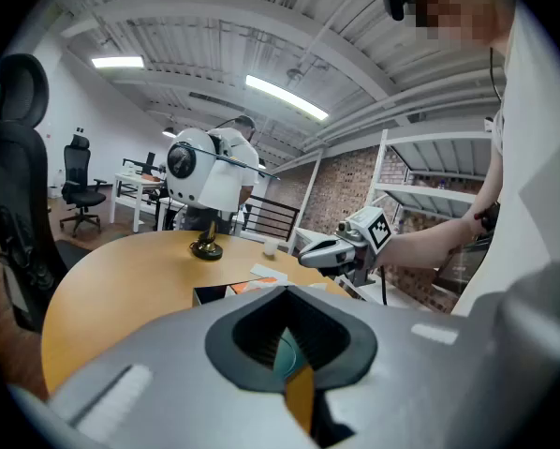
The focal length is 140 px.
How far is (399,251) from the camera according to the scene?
0.24m

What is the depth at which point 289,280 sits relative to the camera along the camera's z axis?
58.4 centimetres

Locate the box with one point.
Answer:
(214, 294)

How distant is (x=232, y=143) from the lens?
768 millimetres

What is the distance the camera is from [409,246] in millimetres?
233

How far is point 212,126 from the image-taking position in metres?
3.36

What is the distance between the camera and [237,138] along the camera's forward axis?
30.71 inches

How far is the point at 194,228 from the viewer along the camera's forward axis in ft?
2.79

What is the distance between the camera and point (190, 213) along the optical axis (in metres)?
0.85

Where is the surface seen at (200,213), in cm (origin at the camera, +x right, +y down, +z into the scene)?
(-50.9, -6.9, 84.1)
